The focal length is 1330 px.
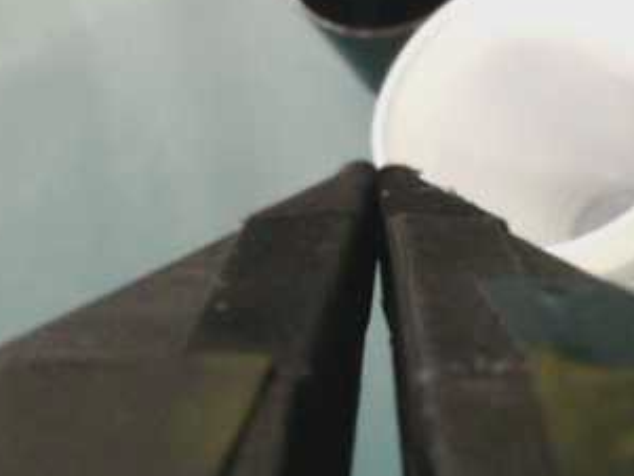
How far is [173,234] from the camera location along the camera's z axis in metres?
0.422

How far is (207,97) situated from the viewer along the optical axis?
439mm

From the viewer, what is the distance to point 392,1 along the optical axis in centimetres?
39.3

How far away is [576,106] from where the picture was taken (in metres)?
0.344

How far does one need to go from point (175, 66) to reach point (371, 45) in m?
0.121

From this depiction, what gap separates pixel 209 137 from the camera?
16.98 inches

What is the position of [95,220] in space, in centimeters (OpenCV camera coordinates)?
(-7.2, -0.6, 43.9)

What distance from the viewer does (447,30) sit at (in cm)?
32.4

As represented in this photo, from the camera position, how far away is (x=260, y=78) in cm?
43.3

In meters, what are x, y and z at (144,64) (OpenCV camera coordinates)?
(-0.059, -0.060, 0.458)

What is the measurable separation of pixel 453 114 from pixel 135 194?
136mm

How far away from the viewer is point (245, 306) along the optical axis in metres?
0.082

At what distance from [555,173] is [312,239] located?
0.883 feet

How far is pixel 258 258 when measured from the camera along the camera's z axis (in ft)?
0.300

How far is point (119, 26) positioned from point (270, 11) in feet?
0.204

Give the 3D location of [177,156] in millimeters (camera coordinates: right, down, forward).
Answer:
(-45, -26, 434)
